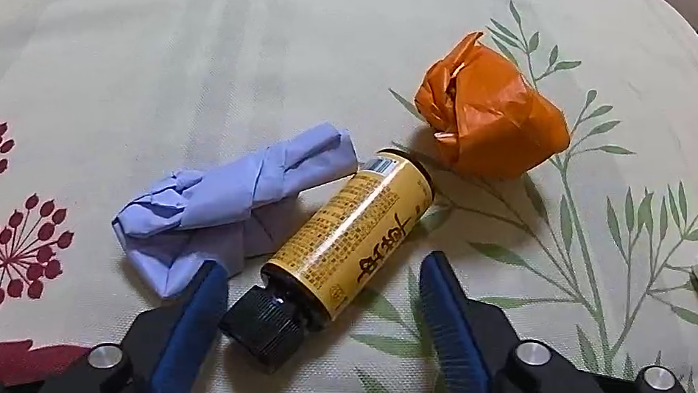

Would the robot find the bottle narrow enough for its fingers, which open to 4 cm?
Yes
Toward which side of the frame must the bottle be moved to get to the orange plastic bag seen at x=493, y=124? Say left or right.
Right
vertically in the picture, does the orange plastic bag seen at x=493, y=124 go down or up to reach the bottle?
Down
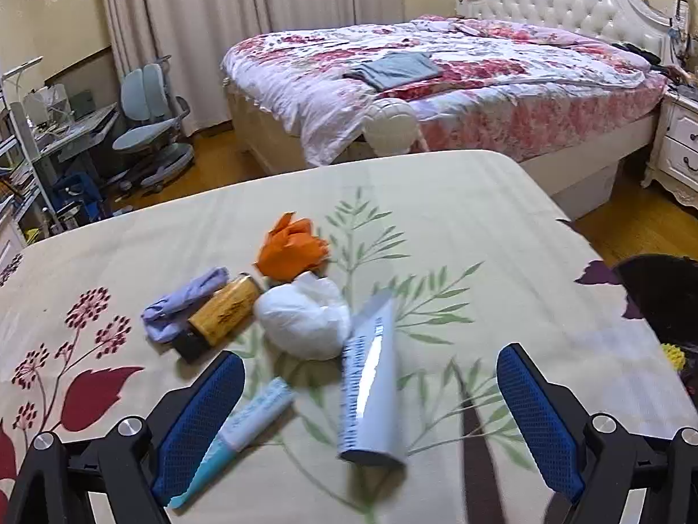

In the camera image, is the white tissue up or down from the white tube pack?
Up
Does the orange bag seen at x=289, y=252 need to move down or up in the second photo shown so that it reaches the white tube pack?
Down
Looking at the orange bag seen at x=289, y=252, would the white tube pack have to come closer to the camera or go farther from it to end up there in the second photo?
Farther
